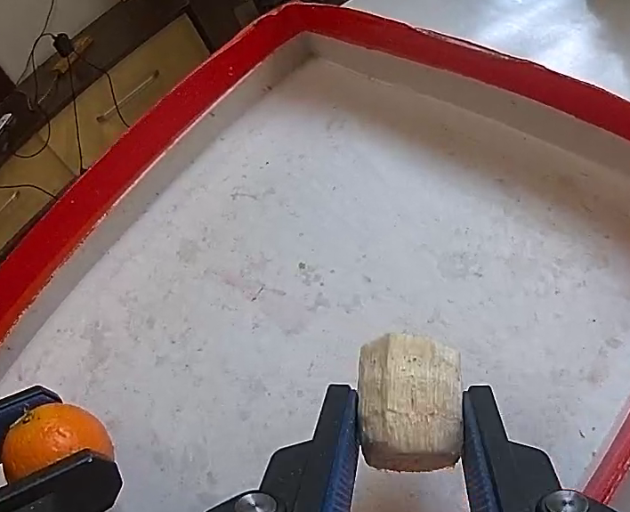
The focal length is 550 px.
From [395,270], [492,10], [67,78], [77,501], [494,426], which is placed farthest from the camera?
[67,78]

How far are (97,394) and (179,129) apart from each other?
4.49 inches

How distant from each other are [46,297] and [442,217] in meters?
0.164

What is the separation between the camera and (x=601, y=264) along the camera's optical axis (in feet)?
0.498

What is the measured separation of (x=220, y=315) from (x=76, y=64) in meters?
1.738

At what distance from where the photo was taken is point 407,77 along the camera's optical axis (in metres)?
0.215

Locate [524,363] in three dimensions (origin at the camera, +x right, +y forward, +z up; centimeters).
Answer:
(5.8, 14.4, -3.1)

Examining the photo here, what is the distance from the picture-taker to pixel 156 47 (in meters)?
1.552

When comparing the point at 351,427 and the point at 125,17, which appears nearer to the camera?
the point at 351,427

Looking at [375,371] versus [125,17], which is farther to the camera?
[125,17]

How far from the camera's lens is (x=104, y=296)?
21.2 cm

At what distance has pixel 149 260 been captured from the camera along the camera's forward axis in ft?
0.703

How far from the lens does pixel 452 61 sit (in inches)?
7.59

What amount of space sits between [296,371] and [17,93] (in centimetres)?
195.8

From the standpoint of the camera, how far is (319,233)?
193mm

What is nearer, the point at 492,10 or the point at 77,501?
the point at 77,501

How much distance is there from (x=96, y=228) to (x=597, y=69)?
0.225 meters

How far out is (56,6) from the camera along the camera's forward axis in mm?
1681

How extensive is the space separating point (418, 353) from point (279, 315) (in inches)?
2.78

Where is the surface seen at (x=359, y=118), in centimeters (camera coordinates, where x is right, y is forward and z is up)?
(1.7, 21.9, 5.6)

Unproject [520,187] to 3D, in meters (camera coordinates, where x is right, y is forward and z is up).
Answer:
(0.069, 0.176, 0.024)

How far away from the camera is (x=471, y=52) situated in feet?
0.601

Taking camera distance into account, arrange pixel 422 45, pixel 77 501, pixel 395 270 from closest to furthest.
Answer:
1. pixel 77 501
2. pixel 395 270
3. pixel 422 45
